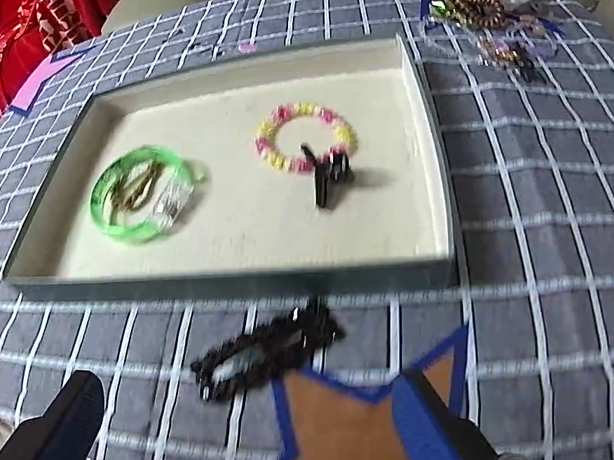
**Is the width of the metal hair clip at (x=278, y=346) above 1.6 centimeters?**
yes

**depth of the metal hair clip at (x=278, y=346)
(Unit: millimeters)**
The depth is 222 millimeters.

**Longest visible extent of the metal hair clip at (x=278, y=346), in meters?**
0.080 meters.

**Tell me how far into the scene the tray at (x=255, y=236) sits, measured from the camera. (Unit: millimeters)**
Roughly 266 millimeters.

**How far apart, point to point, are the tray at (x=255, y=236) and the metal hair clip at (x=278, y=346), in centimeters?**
That's roughly 7.6 centimeters.

